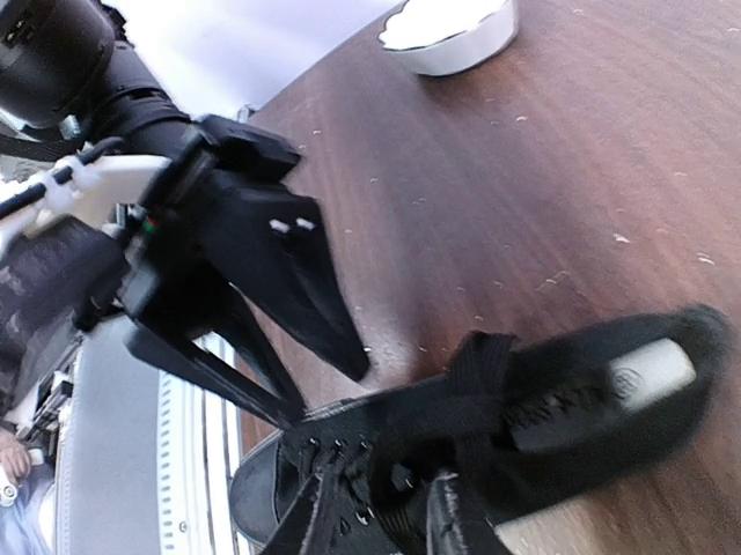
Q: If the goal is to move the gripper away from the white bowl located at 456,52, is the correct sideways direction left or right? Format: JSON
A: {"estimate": "left"}
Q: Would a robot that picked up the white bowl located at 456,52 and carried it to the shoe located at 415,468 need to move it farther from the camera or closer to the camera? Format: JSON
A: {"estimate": "closer"}
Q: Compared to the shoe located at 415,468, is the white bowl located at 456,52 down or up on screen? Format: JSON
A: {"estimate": "up"}
